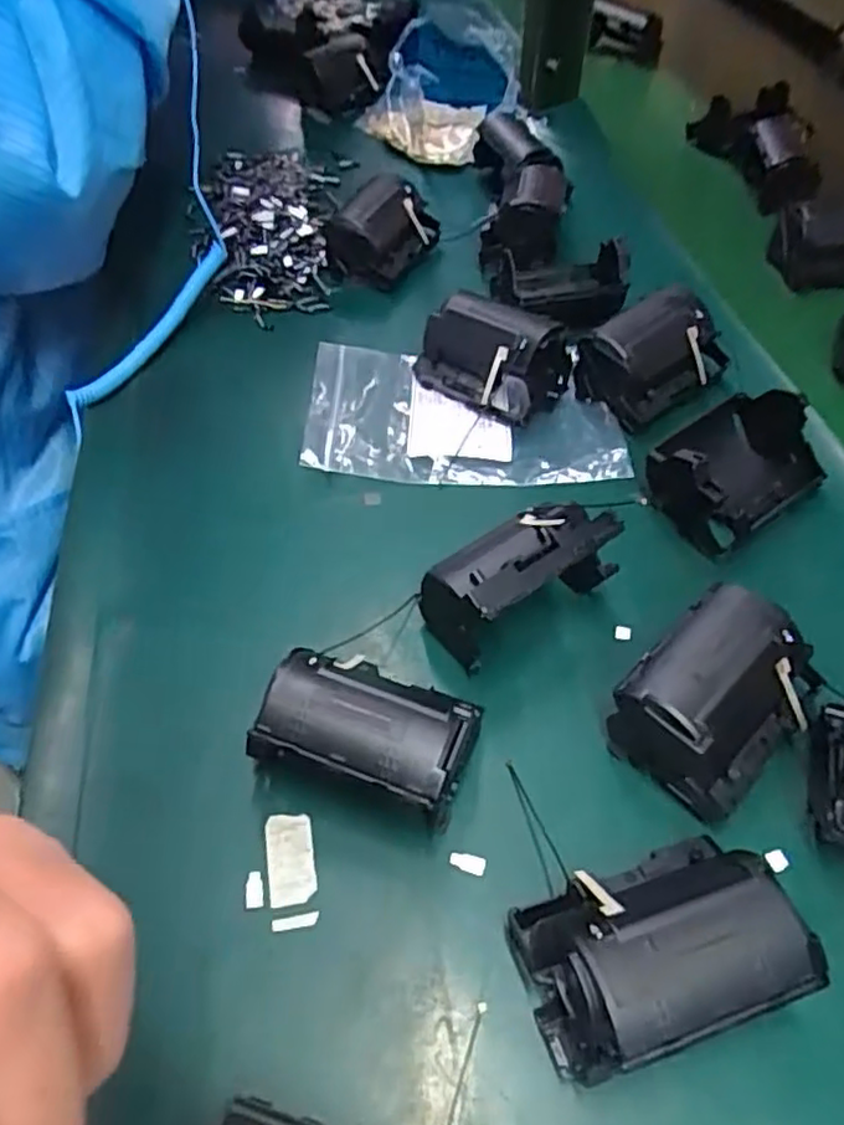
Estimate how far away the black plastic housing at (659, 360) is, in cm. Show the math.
Edge pixels: (578, 398), (709, 312)
Actual span ≈ 7.9 cm
Span in pixels = sqrt((709 - 578)^2 + (398 - 312)^2) = 157 px
Focal length ≈ 780 px
Distance from the camera = focal length * actual span / span in pixels = 780 * 7.9 / 157 = 39.2 cm
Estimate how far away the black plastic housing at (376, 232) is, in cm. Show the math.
Edge pixels: (336, 269), (417, 190)
Actual span ≈ 7.0 cm
Span in pixels = sqrt((417 - 336)^2 + (269 - 190)^2) = 113 px
Distance from the camera = focal length * actual span / span in pixels = 780 * 7.0 / 113 = 48.3 cm
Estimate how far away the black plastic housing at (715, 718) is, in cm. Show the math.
Edge pixels: (791, 618), (649, 777)
Actual span ≈ 7.3 cm
Span in pixels = sqrt((791 - 649)^2 + (777 - 618)^2) = 213 px
Distance from the camera = focal length * actual span / span in pixels = 780 * 7.3 / 213 = 26.7 cm
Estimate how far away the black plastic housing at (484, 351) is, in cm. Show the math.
Edge pixels: (423, 336), (568, 384)
Actual span ≈ 7.8 cm
Span in pixels = sqrt((568 - 423)^2 + (384 - 336)^2) = 153 px
Distance from the camera = focal length * actual span / span in pixels = 780 * 7.8 / 153 = 39.8 cm
